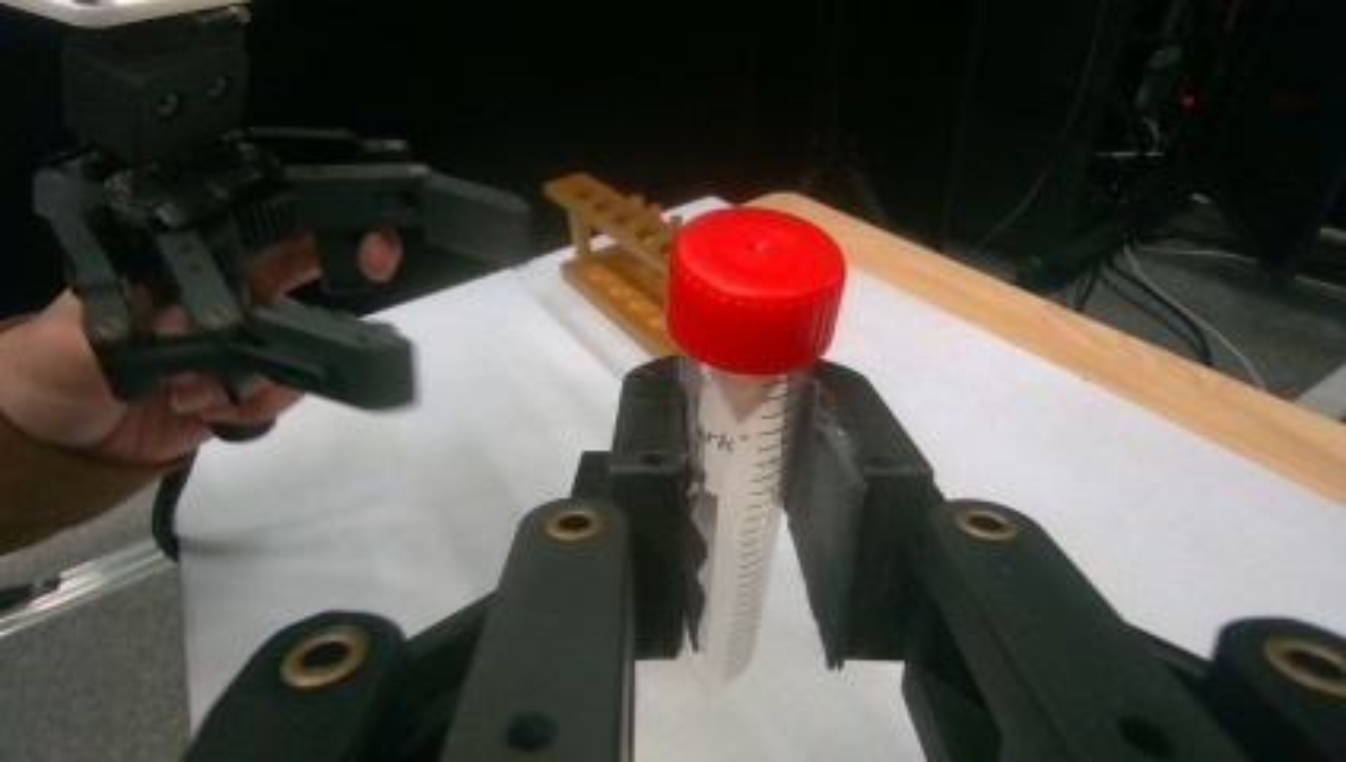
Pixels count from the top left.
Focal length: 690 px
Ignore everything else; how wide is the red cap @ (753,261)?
1.9 centimeters
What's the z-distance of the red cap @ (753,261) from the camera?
7.7 centimeters
